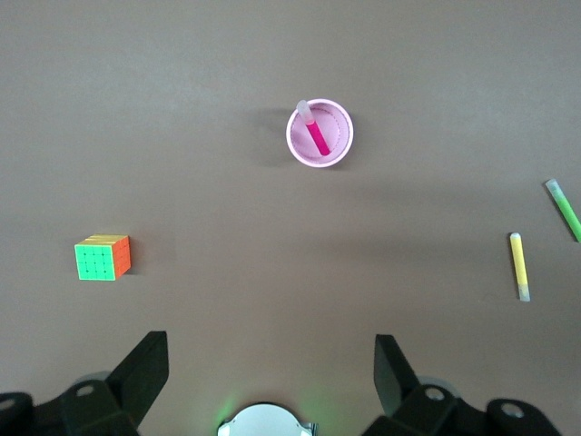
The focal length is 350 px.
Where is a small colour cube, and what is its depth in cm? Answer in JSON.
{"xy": [103, 259], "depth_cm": 55.0}
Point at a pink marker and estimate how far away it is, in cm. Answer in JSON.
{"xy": [303, 108], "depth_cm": 45.2}
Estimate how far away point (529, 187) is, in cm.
58.7
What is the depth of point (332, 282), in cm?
62.4
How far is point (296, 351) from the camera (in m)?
0.657
